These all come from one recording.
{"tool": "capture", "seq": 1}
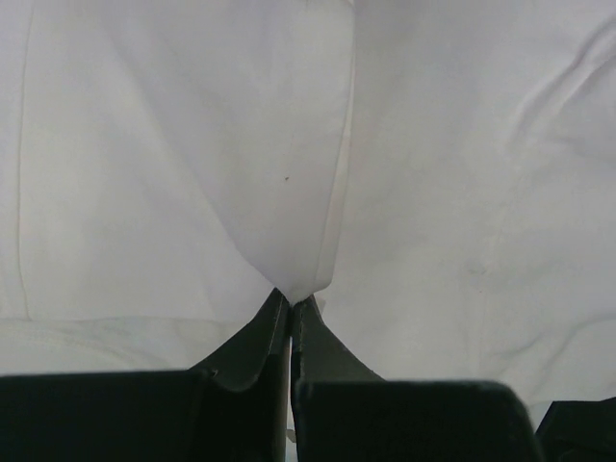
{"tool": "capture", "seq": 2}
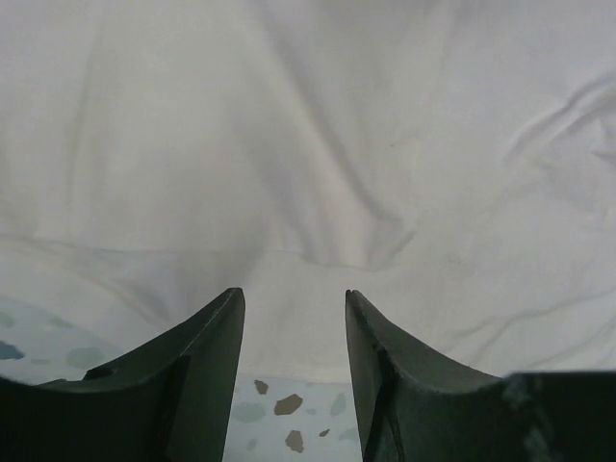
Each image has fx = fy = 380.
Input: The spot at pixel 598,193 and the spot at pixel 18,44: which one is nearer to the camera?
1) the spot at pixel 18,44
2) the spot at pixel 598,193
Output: 1
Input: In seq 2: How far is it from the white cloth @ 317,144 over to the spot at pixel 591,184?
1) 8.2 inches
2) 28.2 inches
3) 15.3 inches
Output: 1
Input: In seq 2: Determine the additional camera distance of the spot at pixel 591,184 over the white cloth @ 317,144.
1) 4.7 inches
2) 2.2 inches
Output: 2
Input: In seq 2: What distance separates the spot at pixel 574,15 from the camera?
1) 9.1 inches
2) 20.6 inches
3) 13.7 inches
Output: 1
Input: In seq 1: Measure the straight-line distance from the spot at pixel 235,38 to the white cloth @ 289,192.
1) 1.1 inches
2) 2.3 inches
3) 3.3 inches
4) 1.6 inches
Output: 3
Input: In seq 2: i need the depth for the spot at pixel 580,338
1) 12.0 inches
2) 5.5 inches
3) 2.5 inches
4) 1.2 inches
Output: 1
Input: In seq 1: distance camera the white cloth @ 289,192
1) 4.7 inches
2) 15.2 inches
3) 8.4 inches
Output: 3
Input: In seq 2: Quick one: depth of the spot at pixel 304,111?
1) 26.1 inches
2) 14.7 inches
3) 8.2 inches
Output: 3
